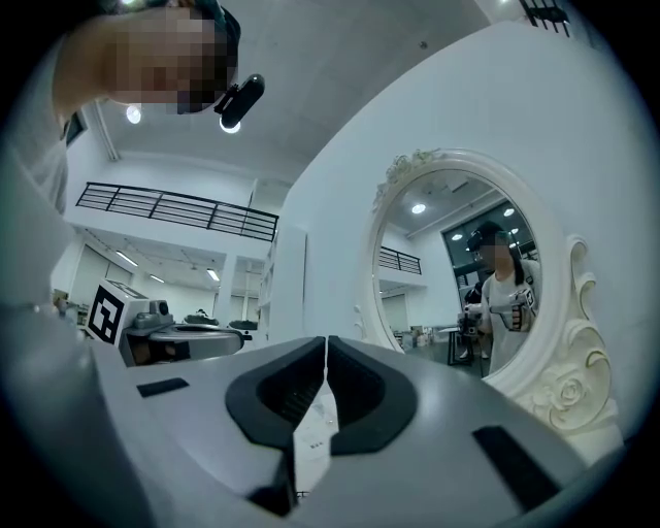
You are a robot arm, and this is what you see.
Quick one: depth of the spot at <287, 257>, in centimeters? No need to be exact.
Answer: Roughly 119 cm
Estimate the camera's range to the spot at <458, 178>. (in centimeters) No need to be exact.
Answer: Roughly 32 cm
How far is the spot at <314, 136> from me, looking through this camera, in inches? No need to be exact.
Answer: Roughly 142 in
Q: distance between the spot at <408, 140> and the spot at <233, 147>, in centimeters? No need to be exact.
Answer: Roughly 500 cm
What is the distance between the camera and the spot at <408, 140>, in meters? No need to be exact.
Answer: Roughly 0.48 m
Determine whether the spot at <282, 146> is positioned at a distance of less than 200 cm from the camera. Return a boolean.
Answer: False
